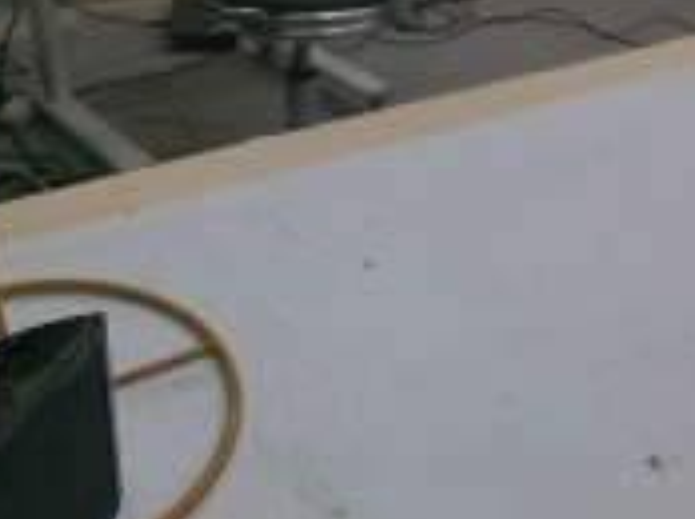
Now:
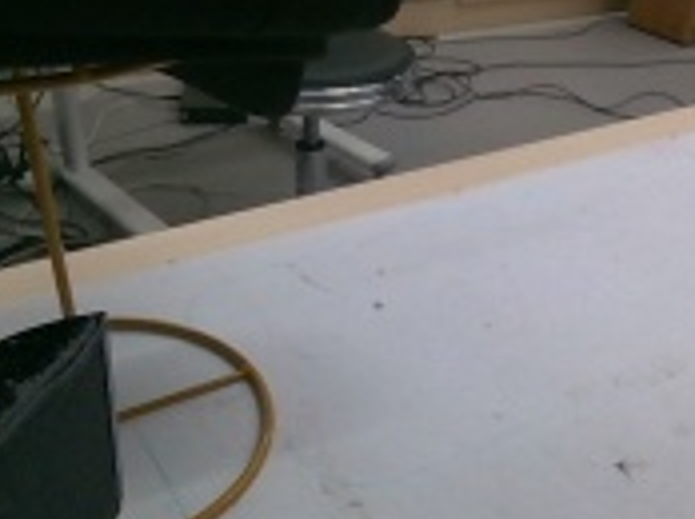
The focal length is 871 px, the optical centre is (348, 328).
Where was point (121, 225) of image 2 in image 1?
[106, 160]
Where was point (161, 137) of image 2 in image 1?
[149, 66]
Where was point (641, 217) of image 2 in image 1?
[668, 158]
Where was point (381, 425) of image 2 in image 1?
[369, 411]
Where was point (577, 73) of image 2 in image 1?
out of view
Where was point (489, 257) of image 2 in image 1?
[495, 205]
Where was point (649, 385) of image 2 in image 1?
[683, 360]
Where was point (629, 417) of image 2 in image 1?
[660, 400]
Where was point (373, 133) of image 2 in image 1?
[369, 61]
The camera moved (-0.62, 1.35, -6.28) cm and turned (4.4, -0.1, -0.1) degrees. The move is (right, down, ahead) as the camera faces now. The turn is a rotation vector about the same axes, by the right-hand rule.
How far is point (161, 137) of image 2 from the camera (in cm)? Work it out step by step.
Same point in image 1: (149, 66)
Lens distortion: small
Without the rotation = (149, 66) rotated by (-4.4, 0.1, 0.1) degrees = (155, 137)
Shift in x = 155 - 161 = -6 px, too small to triangulate
Depth: about 226.0 cm
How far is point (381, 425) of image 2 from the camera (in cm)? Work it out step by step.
Same point in image 1: (369, 411)
Lens distortion: small
Without the rotation = (369, 411) rotated by (-4.4, 0.1, 0.1) degrees = (371, 479)
Shift in y = 479 - 425 = 54 px
Pixels from centre = 479 - 328 = 151 px
Depth = (focal length * move down - pixels from centre * move ahead) / shift = (871 * 1.35 - 151 * (-6.28)) / 54 = (1175.85 - (-948.28)) / 54 = 2124.13 / 54 = 39.3 cm
